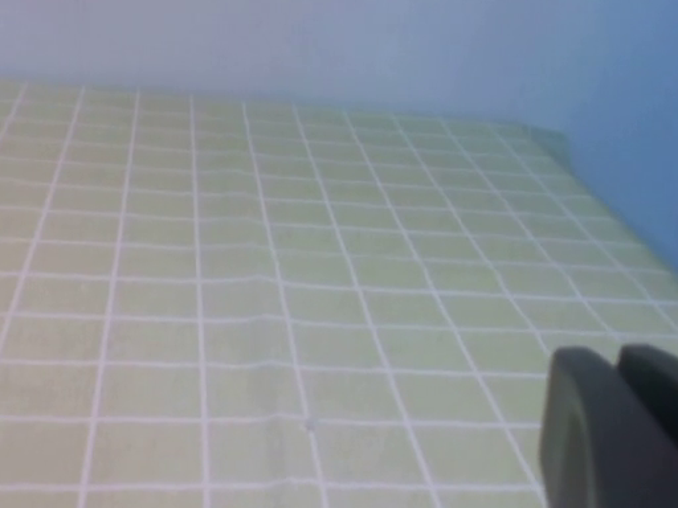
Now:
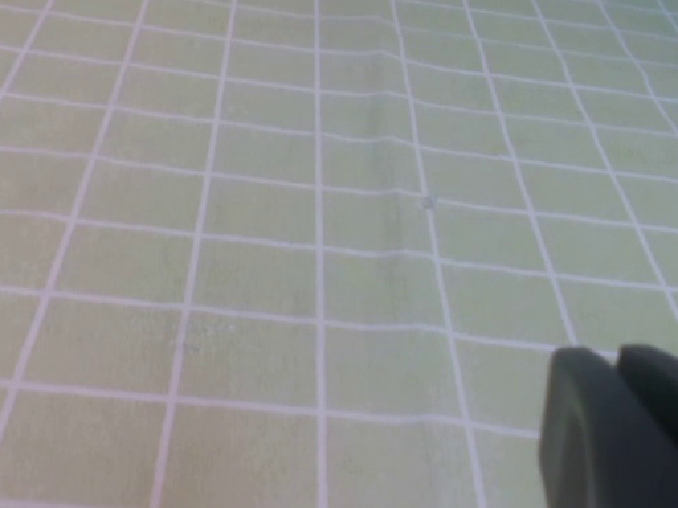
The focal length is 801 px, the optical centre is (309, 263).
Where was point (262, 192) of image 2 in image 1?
[148, 432]
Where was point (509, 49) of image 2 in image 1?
[376, 262]
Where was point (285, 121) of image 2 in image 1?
[169, 354]
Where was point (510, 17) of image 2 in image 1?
[375, 232]
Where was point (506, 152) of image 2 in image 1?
[380, 364]
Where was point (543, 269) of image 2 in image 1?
[422, 479]
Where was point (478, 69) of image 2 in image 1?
[349, 283]
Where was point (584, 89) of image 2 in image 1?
[446, 294]
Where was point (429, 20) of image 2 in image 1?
[302, 241]
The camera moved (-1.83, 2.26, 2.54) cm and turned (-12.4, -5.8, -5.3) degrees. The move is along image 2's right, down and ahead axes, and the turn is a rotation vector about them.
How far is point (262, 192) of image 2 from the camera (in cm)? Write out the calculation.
Same point in image 1: (148, 432)
Lens distortion: small
With the camera's turn undone = (148, 432) rotated by (12.4, 5.8, 5.3) degrees = (227, 244)
Disparity in y = 244 - 192 = 52 px
Pixels from centre = 244 - 263 = -19 px
Depth = (focal length · move down - pixels from centre · move ahead) / disparity = (801 · 2.26 - (-19) · 2.54) / 52 = (1810.26 - (-48.26)) / 52 = 1858.52 / 52 = 35.7 cm
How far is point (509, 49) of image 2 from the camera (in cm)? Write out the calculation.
Same point in image 1: (376, 262)
Lens distortion: small
With the camera's turn undone = (376, 262) rotated by (12.4, 5.8, 5.3) degrees = (469, 95)
Disparity in y = 95 - 49 = 46 px
Pixels from centre = 95 - 263 = -168 px
Depth = (focal length · move down - pixels from centre · move ahead) / disparity = (801 · 2.26 - (-168) · 2.54) / 46 = (1810.26 - (-426.72)) / 46 = 2236.98 / 46 = 48.6 cm
